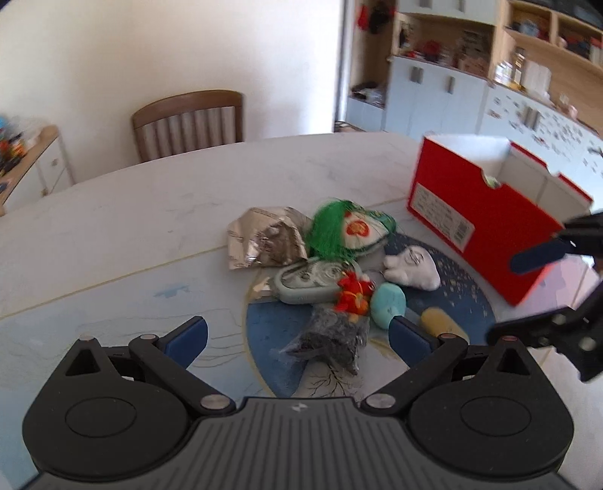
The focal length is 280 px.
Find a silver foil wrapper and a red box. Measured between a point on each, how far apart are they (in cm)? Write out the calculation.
Silver foil wrapper: pixel (267, 237), depth ≈ 25.5 cm
Red box: pixel (490, 222), depth ≈ 25.2 cm
Gap across the image ≈ 23.6 cm
Depth gap = 25.5 - 25.2 = 0.3 cm
Total distance = √(gap across the image² + depth gap²) = √(23.6² + 0.3²) = 23.6 cm
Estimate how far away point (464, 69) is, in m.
1.671
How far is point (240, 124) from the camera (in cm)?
105.0
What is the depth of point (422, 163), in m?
0.321
